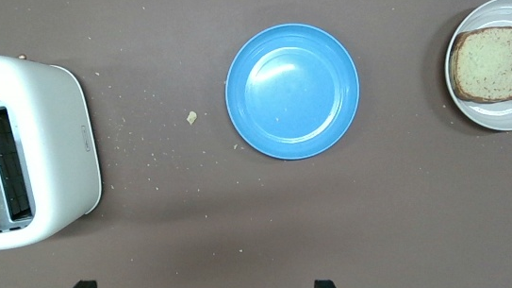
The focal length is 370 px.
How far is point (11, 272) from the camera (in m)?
0.59
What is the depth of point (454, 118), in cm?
57.3
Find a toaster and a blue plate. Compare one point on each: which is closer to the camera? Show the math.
Toaster: pixel (24, 107), depth ≈ 40.3 cm
Blue plate: pixel (293, 83), depth ≈ 55.3 cm
Depths: 40.3 < 55.3
Answer: toaster
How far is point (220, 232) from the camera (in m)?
0.58
